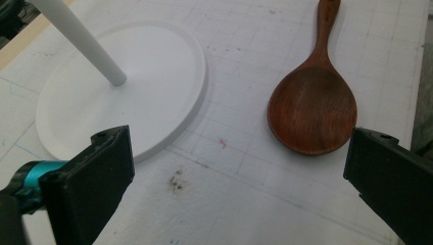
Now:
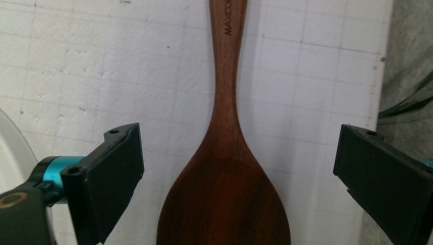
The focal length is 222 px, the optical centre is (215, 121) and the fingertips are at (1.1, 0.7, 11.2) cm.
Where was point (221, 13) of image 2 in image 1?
[323, 13]
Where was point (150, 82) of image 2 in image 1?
[278, 42]
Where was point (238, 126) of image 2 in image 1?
[327, 56]
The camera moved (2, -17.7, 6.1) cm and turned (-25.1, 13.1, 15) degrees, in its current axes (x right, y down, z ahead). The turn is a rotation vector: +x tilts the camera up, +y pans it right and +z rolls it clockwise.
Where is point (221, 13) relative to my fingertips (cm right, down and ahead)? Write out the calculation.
In image 1: (323, 13)
Lens distortion: small
Corrected for the turn = (323, 13) rotated by (25.1, -13.1, -15) degrees = (241, -165)
Parallax in y = -165 - 13 = -178 px
Pixels from centre = -165 - 121 = -286 px
Depth = (focal length * move down - pixels from centre * move ahead) / parallax = (222 * (-17.7) - (-286) * 6.1) / (-178) = (-3929.4 - (-1744.6)) / (-178) = -2184.8 / (-178) = 12.3 cm
Right of the camera = (x - centre x) * depth / focal length = (221 - 215) * 12.3 / 222 = 0.3 cm
Down from the camera = (y - centre y) * depth / focal length = (13 - 121) * 12.3 / 222 = -6.0 cm
From the fingertips = (right, down, depth) - fingertips = (0.3, -6.0, 12.3) - (1.1, 0.7, 11.2) = (-0.8, -6.7, 1.1) cm
Is that point where the fingertips would close? no
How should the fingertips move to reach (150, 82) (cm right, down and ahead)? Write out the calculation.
In image 1: (278, 42)
Lens distortion: small
Corrected for the turn = (278, 42) rotated by (25.1, -13.1, -15) degrees = (193, -105)
Parallax in y = -105 - 82 = -187 px
Pixels from centre = -105 - 121 = -226 px
Depth = (focal length * move down - pixels from centre * move ahead) / parallax = (222 * (-17.7) - (-226) * 6.1) / (-187) = (-3929.4 - (-1378.6)) / (-187) = -2550.8 / (-187) = 13.6 cm
Right of the camera = (x - centre x) * depth / focal length = (150 - 215) * 13.6 / 222 = -4.0 cm
Down from the camera = (y - centre y) * depth / focal length = (82 - 121) * 13.6 / 222 = -2.4 cm
From the fingertips = (right, down, depth) - fingertips = (-4.0, -2.4, 13.6) - (1.1, 0.7, 11.2) = (-5.1, -3.1, 2.4) cm
Is that point where the fingertips would close? no
